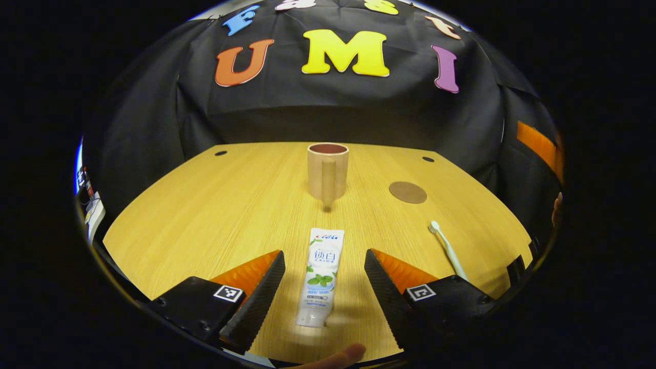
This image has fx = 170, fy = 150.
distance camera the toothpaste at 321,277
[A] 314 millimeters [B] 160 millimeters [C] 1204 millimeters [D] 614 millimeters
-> B
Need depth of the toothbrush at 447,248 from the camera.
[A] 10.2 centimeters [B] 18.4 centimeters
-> B
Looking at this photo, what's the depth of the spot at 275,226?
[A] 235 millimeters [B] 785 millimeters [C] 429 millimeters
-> A
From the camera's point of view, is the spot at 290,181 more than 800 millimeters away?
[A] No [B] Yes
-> A
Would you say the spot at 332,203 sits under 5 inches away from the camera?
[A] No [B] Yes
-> A
